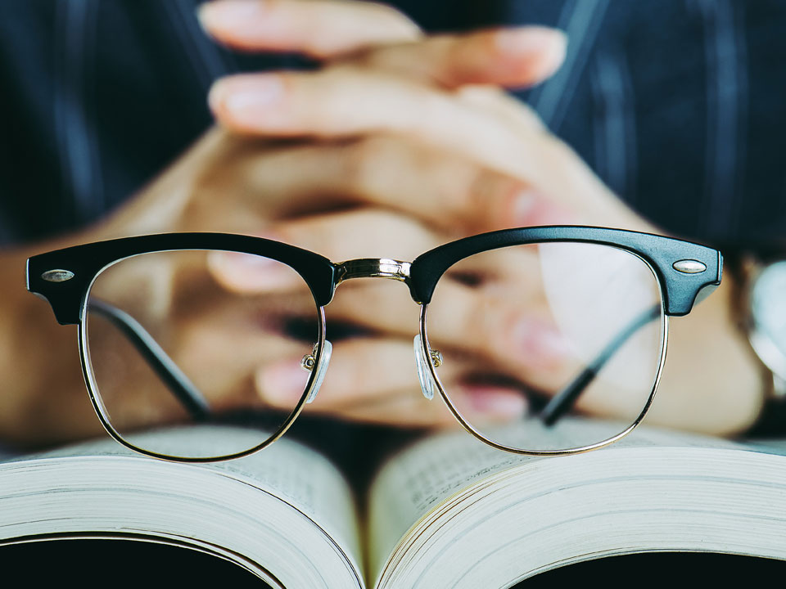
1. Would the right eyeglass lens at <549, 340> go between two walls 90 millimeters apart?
yes
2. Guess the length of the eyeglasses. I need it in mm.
Tip to tip, the eyeglasses measures about 139 millimeters.
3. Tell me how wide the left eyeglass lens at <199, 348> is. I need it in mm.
The estimated width of the left eyeglass lens at <199, 348> is 49 millimeters.
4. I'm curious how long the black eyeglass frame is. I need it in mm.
In real life, the black eyeglass frame is about 133 millimeters long.
